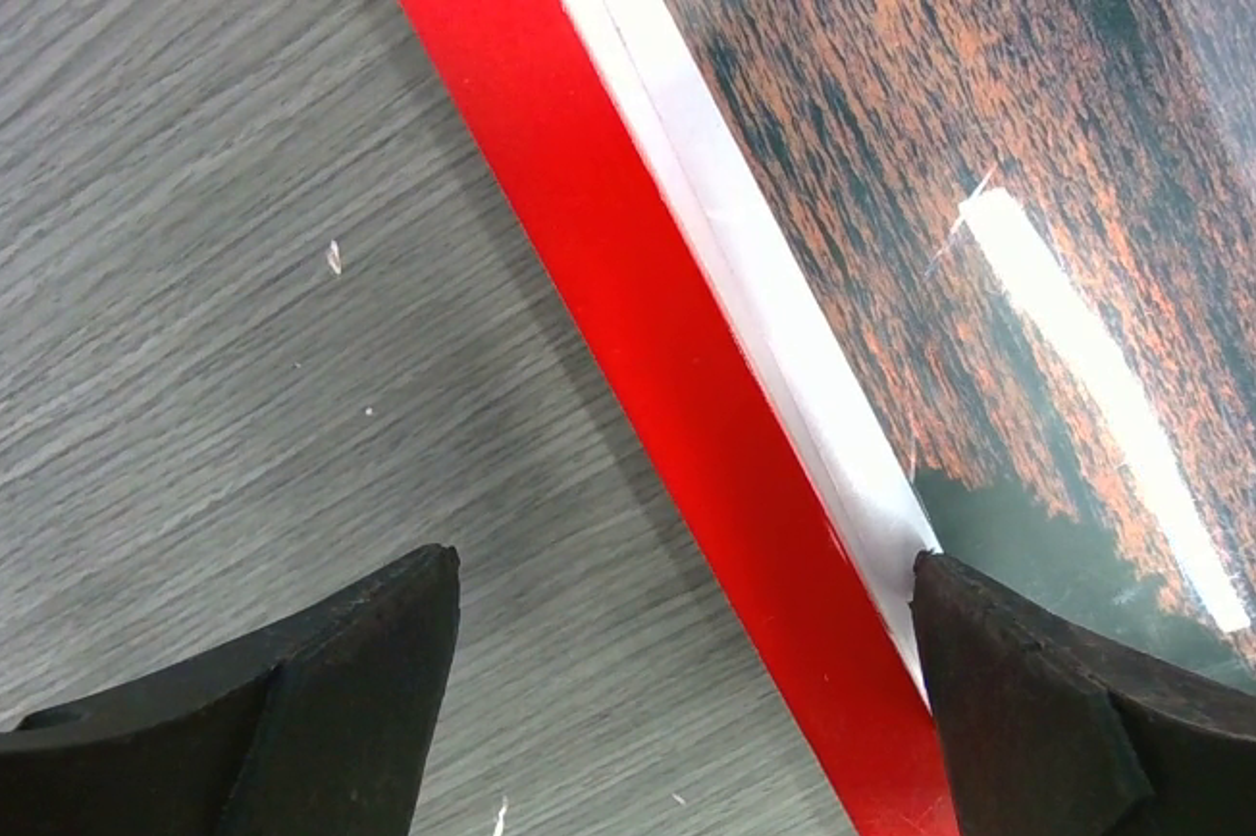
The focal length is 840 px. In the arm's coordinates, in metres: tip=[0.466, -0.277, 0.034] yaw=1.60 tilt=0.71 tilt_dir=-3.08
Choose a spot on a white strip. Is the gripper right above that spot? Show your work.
White strip: pixel (688, 155)
Going straight down, the gripper lands at: (685, 552)
Gap right in the image ≈ 0.000 m
Gap up in the image ≈ 0.071 m
Image right, in the arm's axes = (cos(yaw), sin(yaw)) = (cos(1.60), sin(1.60)) = (-0.029, 1.000)
Image up, in the arm's axes = (-sin(yaw), cos(yaw)) = (-1.000, -0.029)
Move = gap right × image right + gap up × image up = 0.000 × (-0.029, 1.000) + 0.071 × (-1.000, -0.029) = (-0.071, -0.002) m
Goal = tip + move = (0.466, -0.277) + (-0.071, -0.002) = (0.395, -0.279) m
Length of the move = √((-0.071)² + (-0.002)²) = 0.071 m
Lined up (within 0.02 m)? 0.071 ≥ 0.02, so no
